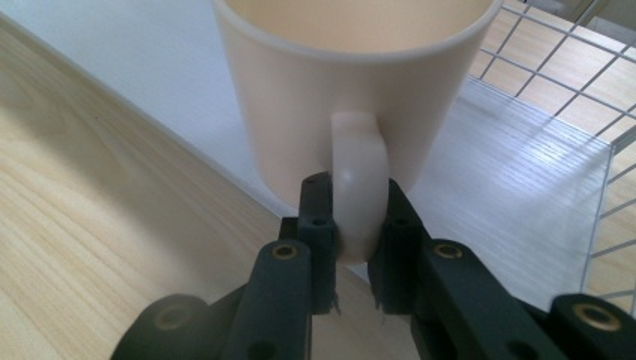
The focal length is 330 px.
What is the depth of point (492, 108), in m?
0.204
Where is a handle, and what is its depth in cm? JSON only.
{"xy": [360, 159], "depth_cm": 7.2}
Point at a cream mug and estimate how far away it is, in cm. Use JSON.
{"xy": [350, 66], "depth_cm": 7.1}
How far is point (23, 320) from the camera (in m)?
0.134
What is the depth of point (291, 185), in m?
0.130
